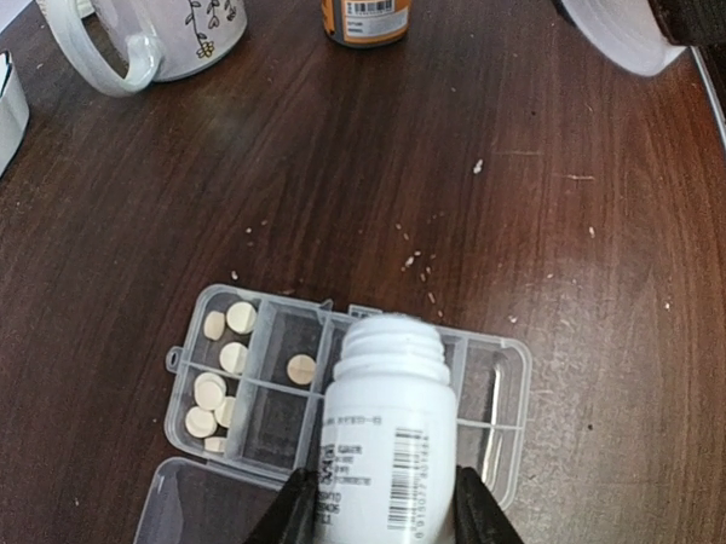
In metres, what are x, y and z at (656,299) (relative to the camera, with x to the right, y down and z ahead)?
(0.142, 0.013, 0.163)

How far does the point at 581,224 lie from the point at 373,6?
0.524 feet

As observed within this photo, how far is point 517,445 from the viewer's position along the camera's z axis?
132 millimetres

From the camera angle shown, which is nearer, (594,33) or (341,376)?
(594,33)

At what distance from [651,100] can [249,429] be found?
30.7 cm

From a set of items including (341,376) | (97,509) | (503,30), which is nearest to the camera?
(341,376)

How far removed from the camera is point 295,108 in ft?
0.672

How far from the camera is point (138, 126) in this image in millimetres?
206

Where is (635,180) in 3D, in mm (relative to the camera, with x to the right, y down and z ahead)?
(151, -52, 188)

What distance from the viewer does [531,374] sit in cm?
15.2

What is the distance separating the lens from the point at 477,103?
206mm

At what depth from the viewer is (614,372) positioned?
15.1 centimetres

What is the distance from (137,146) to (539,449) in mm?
249

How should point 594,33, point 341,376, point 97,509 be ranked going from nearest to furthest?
1. point 594,33
2. point 341,376
3. point 97,509

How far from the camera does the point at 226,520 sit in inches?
5.20

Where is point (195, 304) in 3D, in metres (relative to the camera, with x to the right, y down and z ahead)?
(-0.072, 0.014, 0.166)

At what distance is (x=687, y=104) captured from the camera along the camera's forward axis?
216mm

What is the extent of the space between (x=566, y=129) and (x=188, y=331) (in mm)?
219

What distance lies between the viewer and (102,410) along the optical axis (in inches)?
5.82

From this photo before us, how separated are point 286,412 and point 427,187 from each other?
116 millimetres

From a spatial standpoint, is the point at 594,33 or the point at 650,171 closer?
the point at 594,33

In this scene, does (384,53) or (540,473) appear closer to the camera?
(540,473)

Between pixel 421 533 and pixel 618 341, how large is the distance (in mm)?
137
